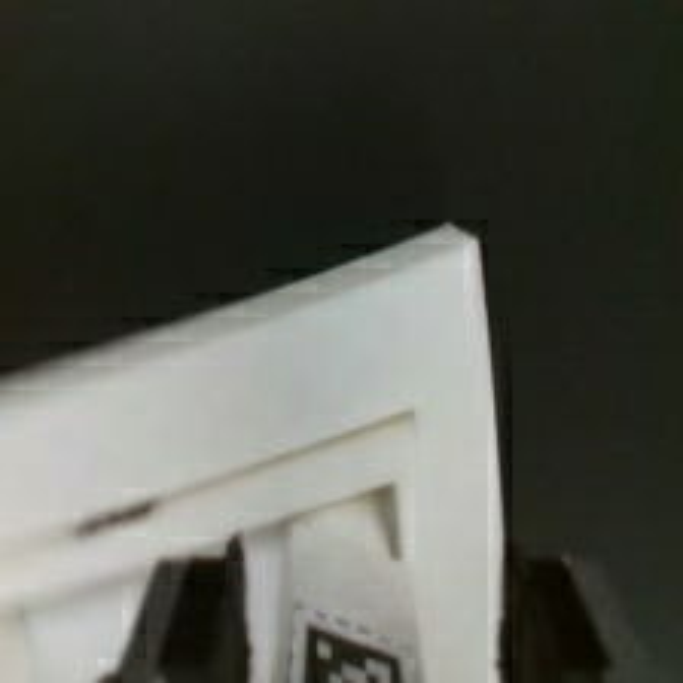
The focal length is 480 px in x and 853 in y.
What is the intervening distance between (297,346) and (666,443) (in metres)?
0.129

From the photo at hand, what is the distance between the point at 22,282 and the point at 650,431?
0.203 m

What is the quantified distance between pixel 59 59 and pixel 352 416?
0.102 meters

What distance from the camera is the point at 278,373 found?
0.411 feet

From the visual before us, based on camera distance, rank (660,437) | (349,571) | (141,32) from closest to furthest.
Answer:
1. (349,571)
2. (141,32)
3. (660,437)

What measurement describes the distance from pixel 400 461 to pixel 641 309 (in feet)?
0.295

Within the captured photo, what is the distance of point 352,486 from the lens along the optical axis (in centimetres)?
12.9

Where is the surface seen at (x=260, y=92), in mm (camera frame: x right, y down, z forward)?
(-25, -41, 143)

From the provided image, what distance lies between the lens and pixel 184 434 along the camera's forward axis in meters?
0.125

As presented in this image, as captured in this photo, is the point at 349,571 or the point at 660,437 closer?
the point at 349,571

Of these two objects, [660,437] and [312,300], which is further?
[660,437]

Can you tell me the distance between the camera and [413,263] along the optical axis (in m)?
0.129

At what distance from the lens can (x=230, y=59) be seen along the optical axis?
0.465 feet

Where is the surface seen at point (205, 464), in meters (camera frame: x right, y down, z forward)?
(-0.037, 0.019, 0.126)

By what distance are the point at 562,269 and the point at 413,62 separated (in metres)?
0.061

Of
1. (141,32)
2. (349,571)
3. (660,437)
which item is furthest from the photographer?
(660,437)

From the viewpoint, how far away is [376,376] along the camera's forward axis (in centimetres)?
12.7

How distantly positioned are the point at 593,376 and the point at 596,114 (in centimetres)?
4.7

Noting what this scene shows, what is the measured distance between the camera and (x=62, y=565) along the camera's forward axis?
0.413ft

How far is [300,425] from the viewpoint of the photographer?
127mm

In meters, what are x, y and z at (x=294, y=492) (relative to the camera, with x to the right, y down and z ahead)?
(-0.014, 0.023, 0.128)

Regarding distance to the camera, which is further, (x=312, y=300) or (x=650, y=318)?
(x=650, y=318)

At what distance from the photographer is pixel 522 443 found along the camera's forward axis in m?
0.161
